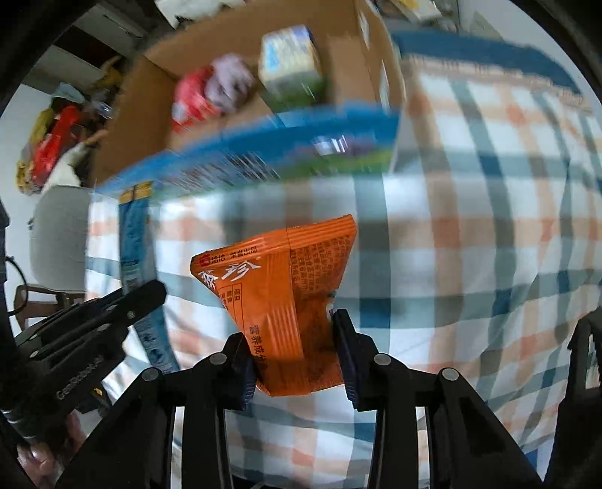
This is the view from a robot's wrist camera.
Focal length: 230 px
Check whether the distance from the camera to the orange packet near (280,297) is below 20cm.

Yep

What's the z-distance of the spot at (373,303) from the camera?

19.2cm

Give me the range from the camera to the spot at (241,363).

8.0cm

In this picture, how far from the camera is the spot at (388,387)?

6.0cm

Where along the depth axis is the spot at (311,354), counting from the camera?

9.6cm

